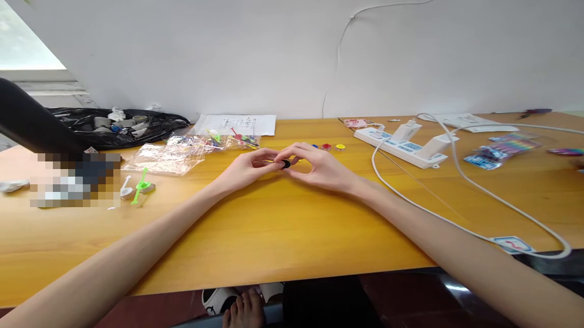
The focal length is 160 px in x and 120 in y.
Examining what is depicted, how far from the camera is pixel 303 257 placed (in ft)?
0.701

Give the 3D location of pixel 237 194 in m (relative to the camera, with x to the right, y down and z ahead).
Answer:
(-0.102, 0.075, 0.290)

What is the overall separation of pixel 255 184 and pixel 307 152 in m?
0.135

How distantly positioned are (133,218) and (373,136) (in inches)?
23.02

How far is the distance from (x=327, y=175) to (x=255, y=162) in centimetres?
14.5

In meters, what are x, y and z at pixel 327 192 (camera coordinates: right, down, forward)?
(0.064, 0.069, 0.308)

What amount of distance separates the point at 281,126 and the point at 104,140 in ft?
1.683

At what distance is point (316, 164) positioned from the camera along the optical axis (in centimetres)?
26.2

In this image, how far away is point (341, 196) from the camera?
302 millimetres

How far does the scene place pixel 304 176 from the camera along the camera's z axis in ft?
0.937

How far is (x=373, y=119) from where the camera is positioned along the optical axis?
0.681 meters

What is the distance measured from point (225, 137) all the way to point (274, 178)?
23.3 cm

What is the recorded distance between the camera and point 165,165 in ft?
1.108

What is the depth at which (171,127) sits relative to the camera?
0.438 meters

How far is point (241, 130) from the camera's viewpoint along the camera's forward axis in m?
0.498

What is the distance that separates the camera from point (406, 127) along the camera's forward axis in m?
0.428

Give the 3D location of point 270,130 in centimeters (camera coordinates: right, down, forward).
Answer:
(-7.1, -14.2, 50.6)

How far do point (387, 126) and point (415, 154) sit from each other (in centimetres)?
30.2
